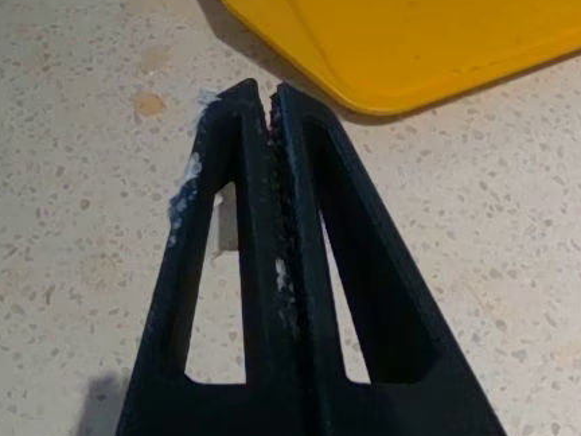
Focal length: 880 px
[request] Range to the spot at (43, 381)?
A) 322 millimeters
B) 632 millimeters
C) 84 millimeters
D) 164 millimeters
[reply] A
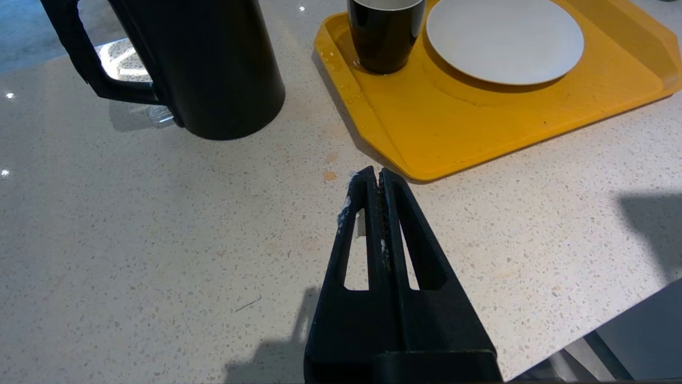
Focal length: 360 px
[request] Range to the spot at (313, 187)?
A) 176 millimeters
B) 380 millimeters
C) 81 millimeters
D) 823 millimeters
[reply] B
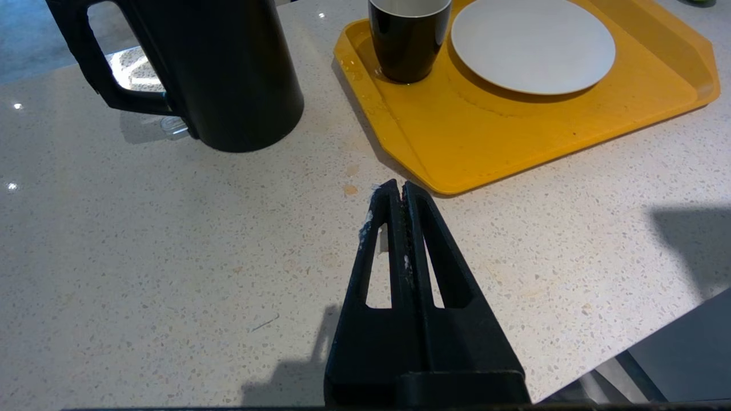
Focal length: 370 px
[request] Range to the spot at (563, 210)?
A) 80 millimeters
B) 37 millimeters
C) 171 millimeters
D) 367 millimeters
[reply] D
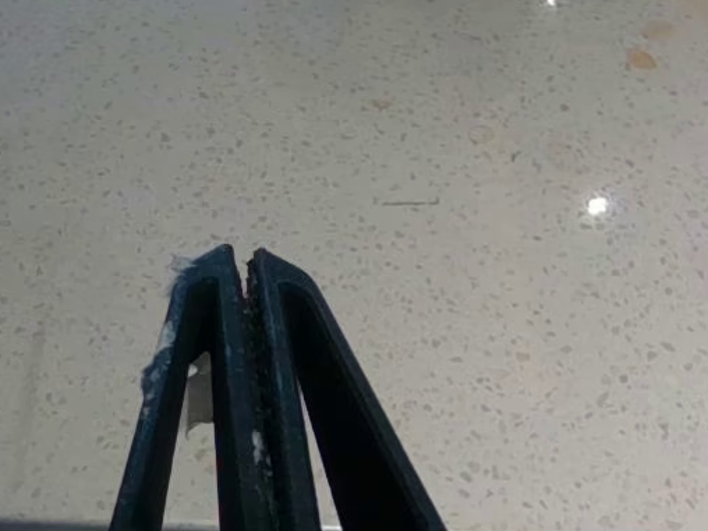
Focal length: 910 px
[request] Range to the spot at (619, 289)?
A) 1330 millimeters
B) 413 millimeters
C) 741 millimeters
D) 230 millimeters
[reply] B
